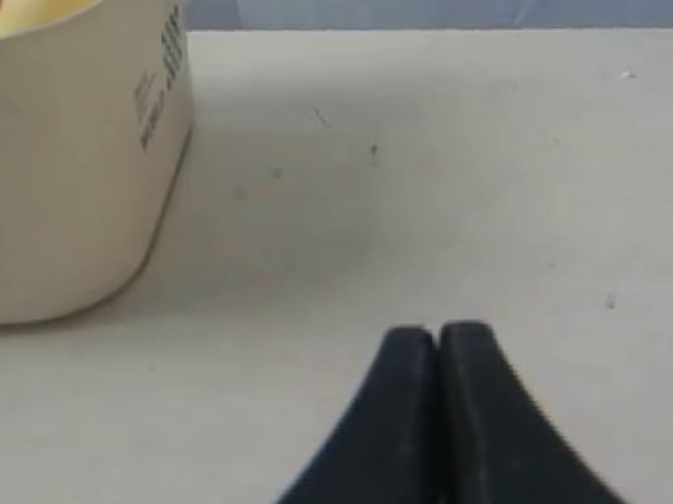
Can you tell how far the surface at x=279, y=76 is from the camera? (in cm)
Looks like 60.3 centimeters.
Is the surface at x=549, y=478 less than 4 centimeters from the camera?
No
Need depth of the surface at x=53, y=79 from the camera. (in cm)
35.6 centimeters or so.
Taking 20 centimeters as the threshold, is the surface at x=211, y=480 beyond it from the camera?
Yes
